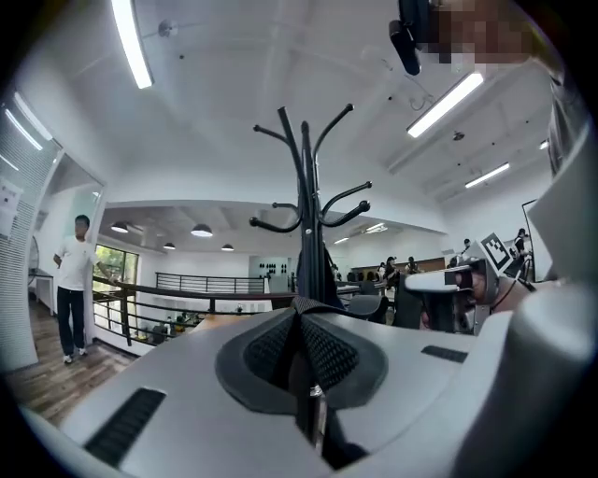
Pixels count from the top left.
Prompt: The coat rack at (x=304, y=216) is how far from the camera? Use a full sentence.
Response: The coat rack at (x=304, y=216) lies at roughly 0.31m from the camera.

Prompt: Range to point (x=314, y=134)? Tell me briefly.
Response: The depth at point (x=314, y=134) is 2.16m.

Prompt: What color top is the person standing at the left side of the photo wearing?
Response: The person is wearing a white top.

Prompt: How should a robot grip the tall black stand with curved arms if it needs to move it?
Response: Grip it firmly by the central pole and keep it upright so it doesn't tip over.

Prompt: I want to know how far point (x=226, y=240) is from the camera. Tell me briefly.
Response: Measured from the camera, point (x=226, y=240) is 5.57m away.

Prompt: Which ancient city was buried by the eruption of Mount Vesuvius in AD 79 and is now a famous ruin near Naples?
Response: Pompeii

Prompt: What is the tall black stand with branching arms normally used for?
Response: Hanging coats and hats

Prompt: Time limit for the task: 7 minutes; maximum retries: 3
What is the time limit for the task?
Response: 7 minutes

